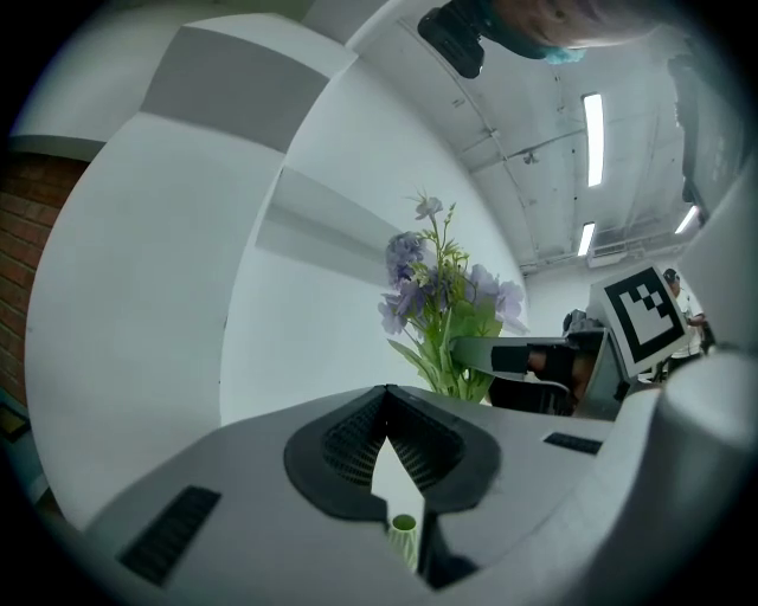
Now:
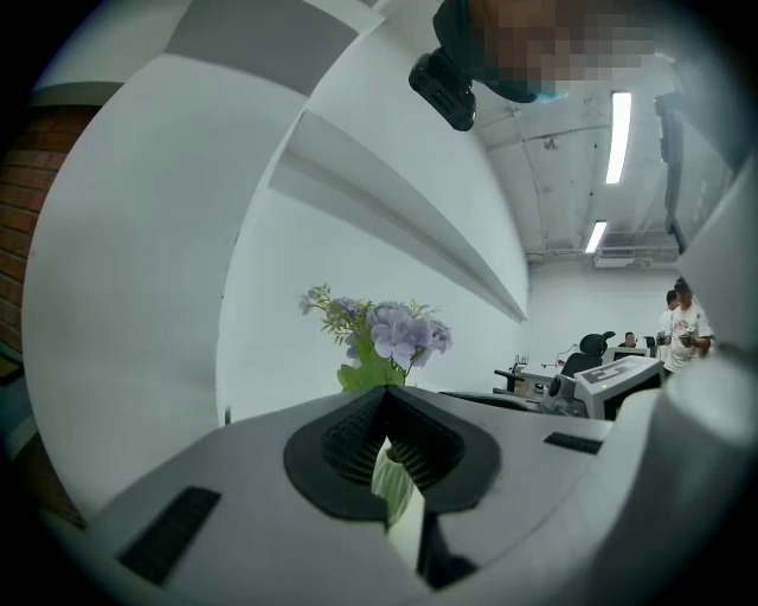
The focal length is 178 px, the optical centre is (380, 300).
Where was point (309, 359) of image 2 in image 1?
hidden
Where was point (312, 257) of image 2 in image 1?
[305, 312]
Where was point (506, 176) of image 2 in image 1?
[490, 195]
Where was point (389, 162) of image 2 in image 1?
[374, 208]
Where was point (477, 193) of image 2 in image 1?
[465, 219]
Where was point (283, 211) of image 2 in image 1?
[273, 268]
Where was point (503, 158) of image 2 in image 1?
[487, 178]
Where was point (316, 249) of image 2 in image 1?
[309, 303]
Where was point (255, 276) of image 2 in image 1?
[250, 338]
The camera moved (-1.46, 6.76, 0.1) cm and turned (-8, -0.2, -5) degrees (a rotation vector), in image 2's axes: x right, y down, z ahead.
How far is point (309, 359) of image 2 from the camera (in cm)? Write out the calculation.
Same point in image 1: hidden, so can't triangulate
Depth ≈ 46.0 cm
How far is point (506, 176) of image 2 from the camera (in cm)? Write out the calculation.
Same point in image 1: (490, 195)
Lens distortion: too large to triangulate
Depth ≈ 179.0 cm
